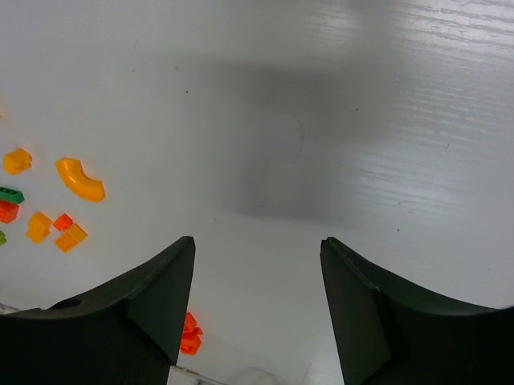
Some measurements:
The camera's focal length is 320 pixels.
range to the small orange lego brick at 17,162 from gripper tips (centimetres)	22.8
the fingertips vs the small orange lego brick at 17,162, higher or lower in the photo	lower
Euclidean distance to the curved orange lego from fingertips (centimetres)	17.6
